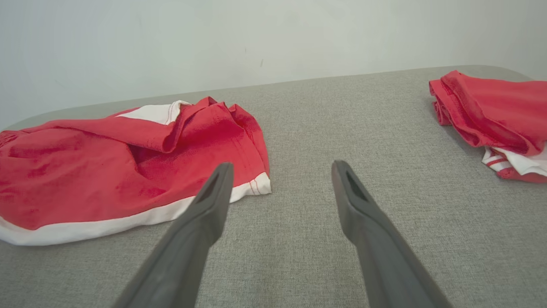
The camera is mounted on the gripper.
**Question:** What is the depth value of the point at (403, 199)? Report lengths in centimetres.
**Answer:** 19.0 cm

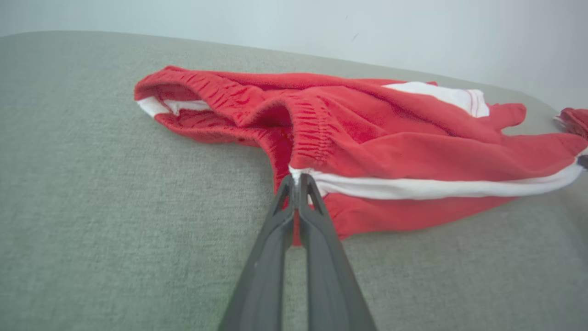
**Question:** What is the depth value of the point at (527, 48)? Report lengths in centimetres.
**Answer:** 59.6 cm

